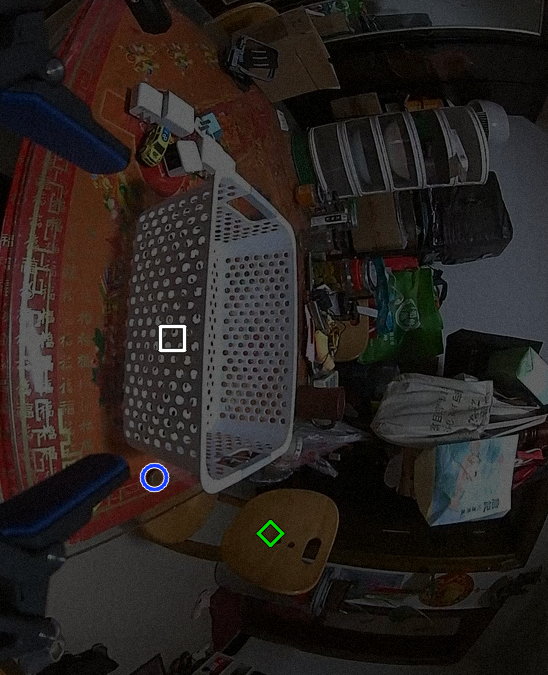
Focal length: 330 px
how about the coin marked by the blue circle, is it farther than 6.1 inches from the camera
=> yes
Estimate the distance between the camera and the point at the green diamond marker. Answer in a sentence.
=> I'd say 38.5 inches.
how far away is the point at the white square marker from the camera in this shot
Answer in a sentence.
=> It's roughly 11.1 inches from the lens.
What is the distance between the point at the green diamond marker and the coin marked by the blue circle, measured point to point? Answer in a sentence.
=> The distance is about 31.2 inches.
